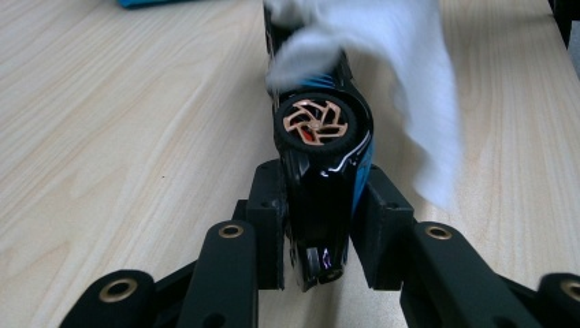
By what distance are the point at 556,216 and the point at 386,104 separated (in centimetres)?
9.6

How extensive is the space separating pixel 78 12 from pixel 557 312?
0.320 meters

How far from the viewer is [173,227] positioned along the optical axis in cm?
13.1

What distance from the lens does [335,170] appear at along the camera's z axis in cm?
7.2

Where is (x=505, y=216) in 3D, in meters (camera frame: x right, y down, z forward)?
(0.098, 0.024, 0.133)

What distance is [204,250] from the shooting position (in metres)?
0.063

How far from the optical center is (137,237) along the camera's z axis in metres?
0.129

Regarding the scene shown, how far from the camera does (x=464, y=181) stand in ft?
0.473

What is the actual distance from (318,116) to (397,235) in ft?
0.116

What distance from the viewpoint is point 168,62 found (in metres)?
0.199

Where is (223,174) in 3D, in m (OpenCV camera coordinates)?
(-0.033, 0.005, 0.147)

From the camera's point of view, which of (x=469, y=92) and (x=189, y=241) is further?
(x=469, y=92)

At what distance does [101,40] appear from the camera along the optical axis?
21.4 cm

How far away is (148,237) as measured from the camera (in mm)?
129

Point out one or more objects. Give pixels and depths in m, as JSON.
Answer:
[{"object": "black-and-blue toy car", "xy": [322, 170], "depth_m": 0.072}]

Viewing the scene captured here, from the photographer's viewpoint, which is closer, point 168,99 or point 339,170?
point 339,170

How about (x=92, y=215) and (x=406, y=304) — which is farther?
(x=92, y=215)

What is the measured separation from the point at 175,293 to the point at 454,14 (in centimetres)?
27.2
